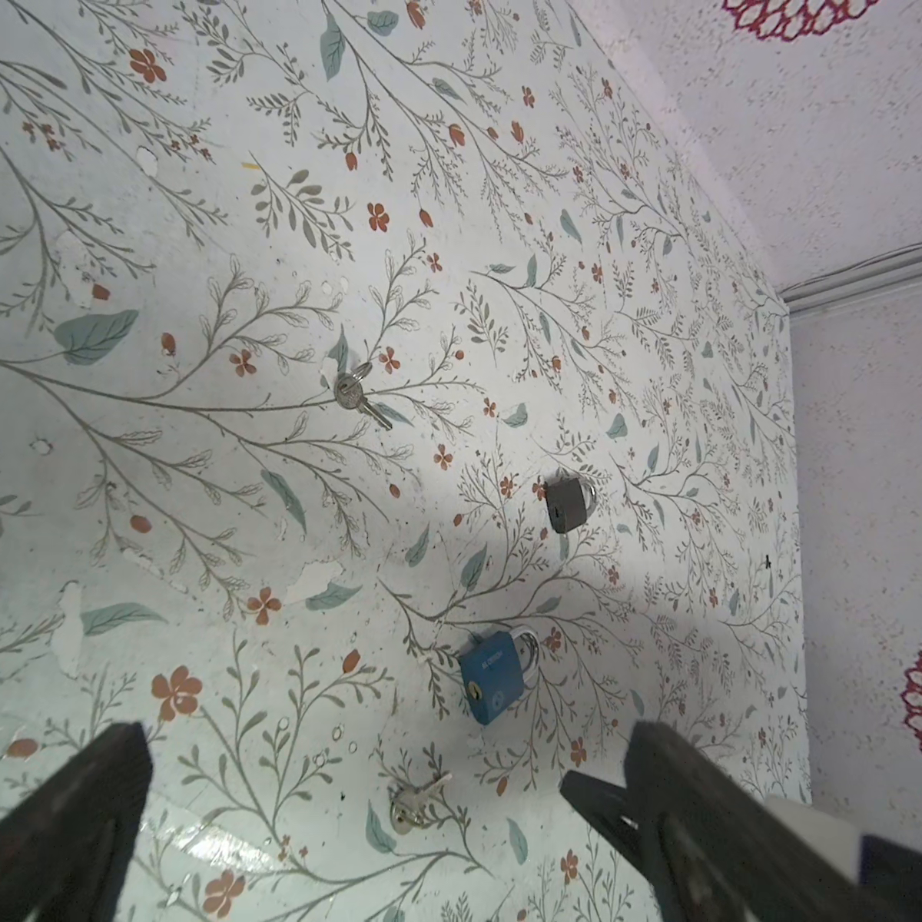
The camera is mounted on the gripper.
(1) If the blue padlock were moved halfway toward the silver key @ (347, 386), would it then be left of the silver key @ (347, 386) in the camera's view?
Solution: no
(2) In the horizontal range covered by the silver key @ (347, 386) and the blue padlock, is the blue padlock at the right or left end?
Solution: right
